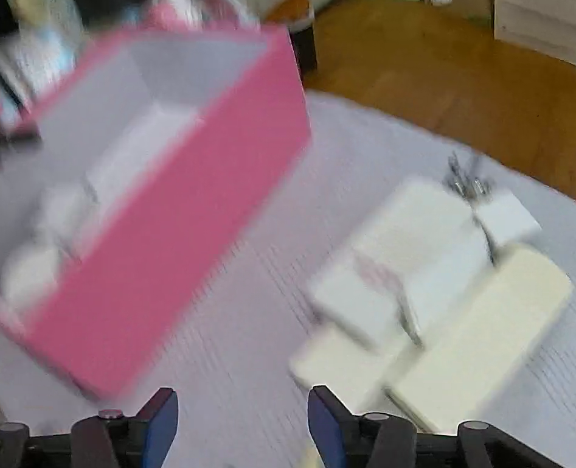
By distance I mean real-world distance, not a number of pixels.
Length of the straight line joining the point at (305, 127) and the point at (348, 148)? Roughly is fine. Reply in plain English.
The 3D distance between the point at (305, 127) and the point at (348, 148) comes to 41 millimetres.
How far is the point at (250, 211) located from the point at (238, 125)? Roughly is fine. Reply in plain English.
The real-world distance between the point at (250, 211) and the point at (238, 125) is approximately 74 millimetres.
what is distance of the point at (398, 77) to the camera
Roughly is fine. Reply in plain English.
Looking through the camera, the point at (398, 77) is about 1682 millimetres away.
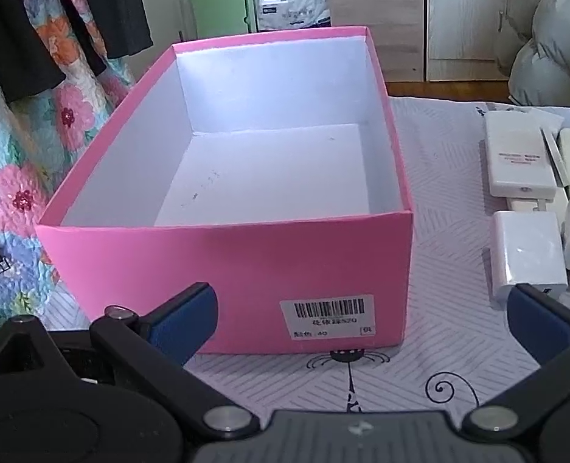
Length of the straight line joining the point at (503, 308) and the point at (289, 115)? Roughly is fine. Reply in plain English.
The 3D distance between the point at (503, 308) and the point at (289, 115) comes to 303 millimetres.
How far is the point at (194, 22) located from the point at (43, 120)? Roughly is fine. Reply in plain English.
The real-world distance between the point at (194, 22) and the point at (43, 120) is approximately 1700 millimetres.
what is distance of the point at (43, 120) to the camera
Roughly is fine. Reply in plain English.
Looking through the camera, the point at (43, 120) is about 964 millimetres away.
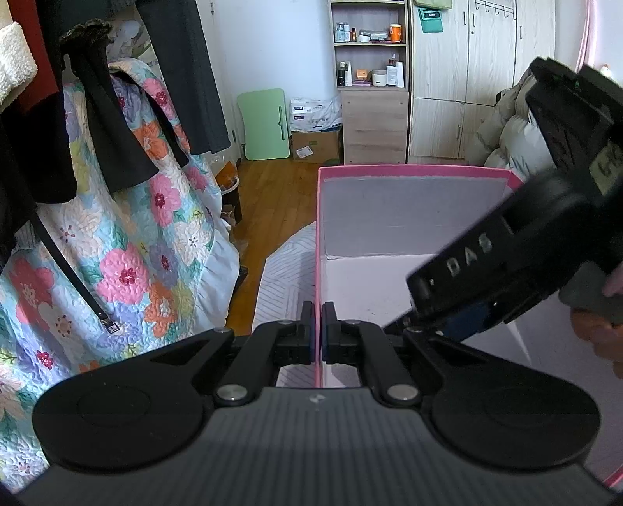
Length of the straight line joining the point at (398, 137) and the point at (286, 27)? Roughly is fine. Reply in plain English.
The 3D distance between the point at (398, 137) and the point at (286, 27) comes to 1154 millimetres.
How far is the point at (440, 362) located from the point at (223, 288)? Roughly is fine. Reply in plain English.
The real-world distance between the point at (440, 362) and the point at (223, 288) is approximately 1073 millimetres.
what is distance of the point at (286, 27) to the camera
Roughly is fine. Reply in plain English.
Looking through the camera, the point at (286, 27) is about 1670 millimetres away.
